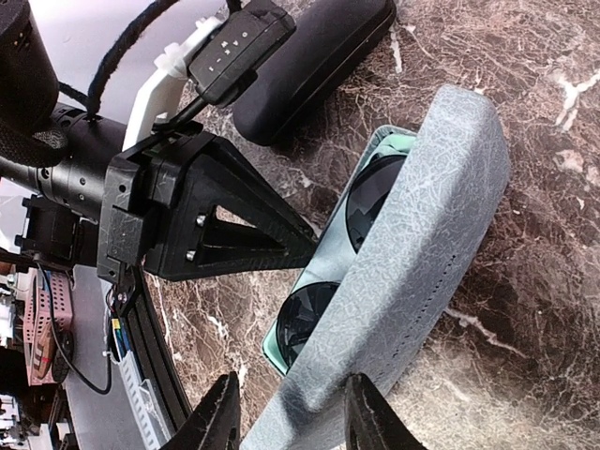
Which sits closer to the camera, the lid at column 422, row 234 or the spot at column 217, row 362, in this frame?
the lid at column 422, row 234
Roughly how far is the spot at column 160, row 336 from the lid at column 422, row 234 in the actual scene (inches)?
12.2 inches
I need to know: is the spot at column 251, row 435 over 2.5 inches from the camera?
yes
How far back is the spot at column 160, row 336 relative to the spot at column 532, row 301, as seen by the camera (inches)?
7.4 inches
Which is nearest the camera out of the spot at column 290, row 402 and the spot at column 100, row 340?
the spot at column 290, row 402
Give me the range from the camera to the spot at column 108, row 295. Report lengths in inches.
15.9 inches
